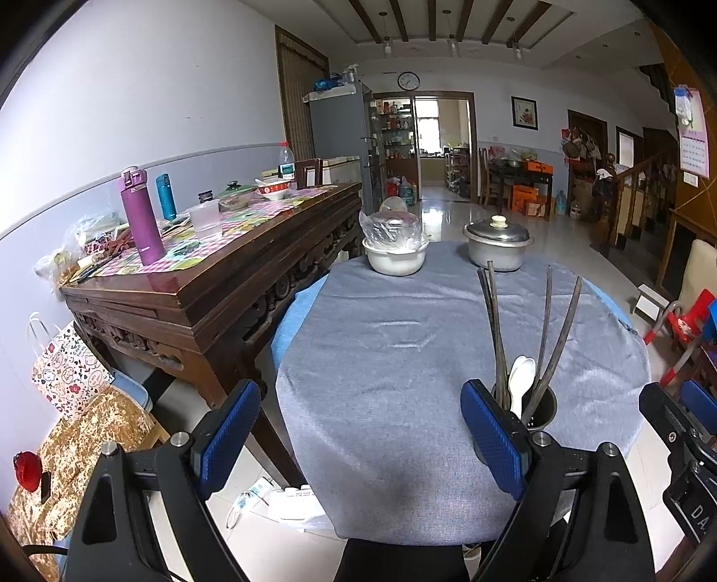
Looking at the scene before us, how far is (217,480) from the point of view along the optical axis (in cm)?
6.8

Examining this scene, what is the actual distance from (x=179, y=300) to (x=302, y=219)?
15.90 inches

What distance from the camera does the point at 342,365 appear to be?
46.8 centimetres

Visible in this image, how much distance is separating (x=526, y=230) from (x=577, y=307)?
284 millimetres

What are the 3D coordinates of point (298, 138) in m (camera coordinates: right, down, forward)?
(-0.647, -1.830, 2.520)

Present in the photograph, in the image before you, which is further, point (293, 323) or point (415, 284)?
point (415, 284)

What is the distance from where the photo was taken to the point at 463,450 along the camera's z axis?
305 mm

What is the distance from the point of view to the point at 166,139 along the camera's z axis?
1046 mm

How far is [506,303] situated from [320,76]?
4.004m

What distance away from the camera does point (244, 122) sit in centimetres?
166.8

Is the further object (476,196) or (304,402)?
(476,196)

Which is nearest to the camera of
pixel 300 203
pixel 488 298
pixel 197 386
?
pixel 488 298

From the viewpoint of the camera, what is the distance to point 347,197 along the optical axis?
99.2 cm

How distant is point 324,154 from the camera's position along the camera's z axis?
2879 mm

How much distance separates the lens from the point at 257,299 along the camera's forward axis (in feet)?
1.693

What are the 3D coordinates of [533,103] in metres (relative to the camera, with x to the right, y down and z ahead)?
(3.067, -3.561, 3.044)

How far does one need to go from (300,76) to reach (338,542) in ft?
12.723
